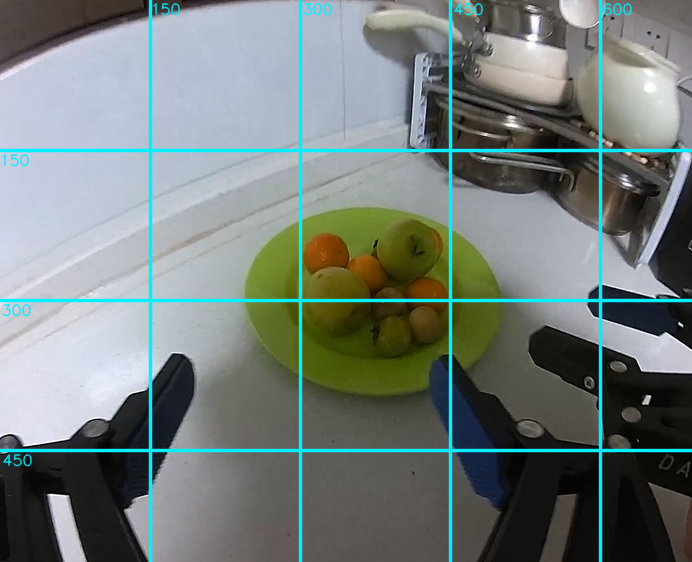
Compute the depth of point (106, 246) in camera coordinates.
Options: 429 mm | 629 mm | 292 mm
292 mm
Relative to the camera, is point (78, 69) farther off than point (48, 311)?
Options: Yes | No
No
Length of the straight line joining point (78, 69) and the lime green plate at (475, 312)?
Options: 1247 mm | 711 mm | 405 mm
405 mm
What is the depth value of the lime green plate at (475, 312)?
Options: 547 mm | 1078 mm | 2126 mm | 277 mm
277 mm
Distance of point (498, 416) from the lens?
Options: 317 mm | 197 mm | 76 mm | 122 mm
76 mm
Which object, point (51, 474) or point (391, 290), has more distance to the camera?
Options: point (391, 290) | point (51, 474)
point (391, 290)
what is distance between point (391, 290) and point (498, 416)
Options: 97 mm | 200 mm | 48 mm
200 mm
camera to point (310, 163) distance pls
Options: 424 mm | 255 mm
424 mm
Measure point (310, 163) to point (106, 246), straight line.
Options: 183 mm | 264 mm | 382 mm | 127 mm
264 mm
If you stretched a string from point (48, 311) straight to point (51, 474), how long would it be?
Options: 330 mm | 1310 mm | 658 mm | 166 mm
330 mm
